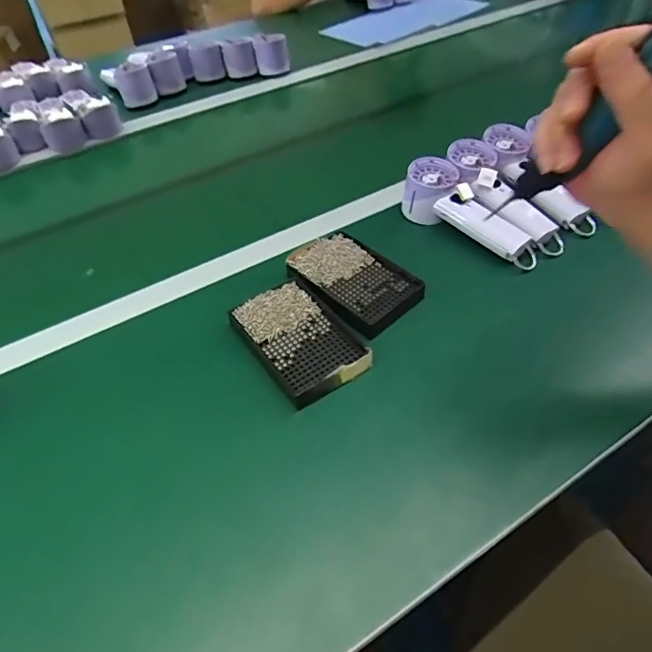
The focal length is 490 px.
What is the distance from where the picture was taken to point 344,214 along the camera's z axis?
67.6cm

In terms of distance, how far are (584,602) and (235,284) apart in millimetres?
482

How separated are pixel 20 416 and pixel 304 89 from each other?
0.87m

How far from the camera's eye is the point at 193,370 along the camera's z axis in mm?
532

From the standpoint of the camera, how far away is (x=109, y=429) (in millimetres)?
522

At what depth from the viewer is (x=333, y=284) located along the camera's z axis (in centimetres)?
56.0

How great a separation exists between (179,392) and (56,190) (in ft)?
1.89

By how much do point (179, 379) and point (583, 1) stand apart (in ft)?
4.95

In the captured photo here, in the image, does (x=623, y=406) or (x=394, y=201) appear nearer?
(x=623, y=406)

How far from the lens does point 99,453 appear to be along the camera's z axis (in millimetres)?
519

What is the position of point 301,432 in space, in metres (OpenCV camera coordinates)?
(-0.027, 0.118, 0.548)

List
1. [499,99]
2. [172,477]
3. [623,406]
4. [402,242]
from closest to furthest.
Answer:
[623,406] → [172,477] → [402,242] → [499,99]

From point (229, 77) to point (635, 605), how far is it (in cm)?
106.8

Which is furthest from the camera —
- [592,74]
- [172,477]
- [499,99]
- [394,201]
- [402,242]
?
[499,99]

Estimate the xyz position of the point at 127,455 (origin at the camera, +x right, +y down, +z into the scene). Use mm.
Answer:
(-212, 138, 528)

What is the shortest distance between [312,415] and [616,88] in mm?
392

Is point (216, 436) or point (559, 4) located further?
point (559, 4)

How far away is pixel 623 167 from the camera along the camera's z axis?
30.4 cm

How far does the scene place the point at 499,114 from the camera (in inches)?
40.65

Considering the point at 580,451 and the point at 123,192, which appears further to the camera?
the point at 123,192

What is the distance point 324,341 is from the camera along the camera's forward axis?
1.667 feet

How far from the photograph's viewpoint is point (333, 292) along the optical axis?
0.55m

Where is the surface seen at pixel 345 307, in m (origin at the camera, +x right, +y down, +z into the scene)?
(0.021, -0.020, 0.528)
